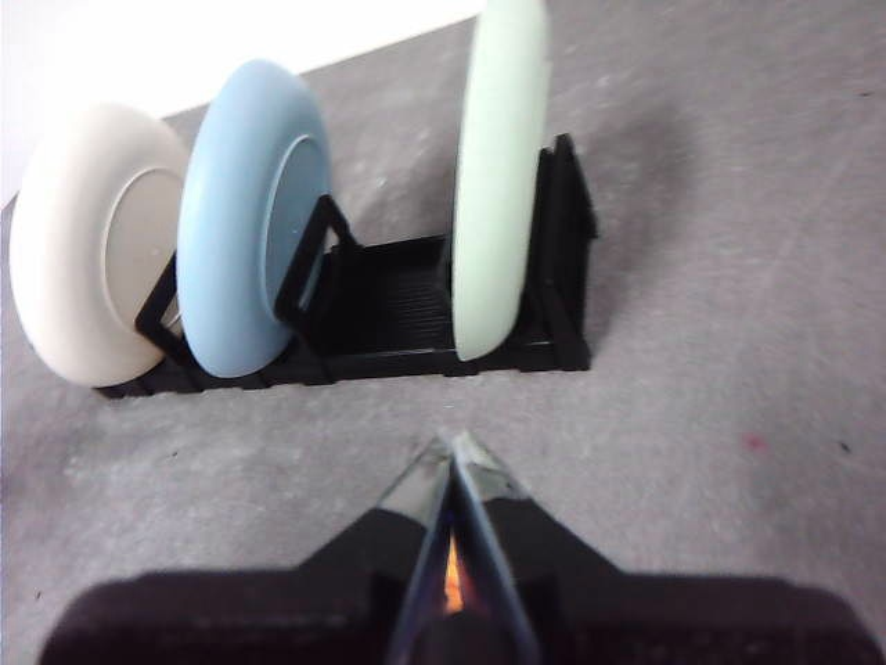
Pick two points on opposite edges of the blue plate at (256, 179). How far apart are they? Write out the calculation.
True size ≈ 17.8 cm
Opposite edges: (209, 372), (286, 71)
Size in pixels = √((286 − 209)² + (372 − 71)²) = 311 px
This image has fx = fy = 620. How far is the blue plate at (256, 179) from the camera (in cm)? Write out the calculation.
Depth = focal length × true size / size in pixels = 620 × 17.8 / 311 = 35.5 cm
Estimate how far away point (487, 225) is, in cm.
25.2
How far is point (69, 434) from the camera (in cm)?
51.2
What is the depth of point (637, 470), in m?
0.314
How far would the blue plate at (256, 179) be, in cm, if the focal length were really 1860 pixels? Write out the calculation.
Depth = focal length × true size / size in pixels = 1860 × 17.8 / 311 = 106.5 cm
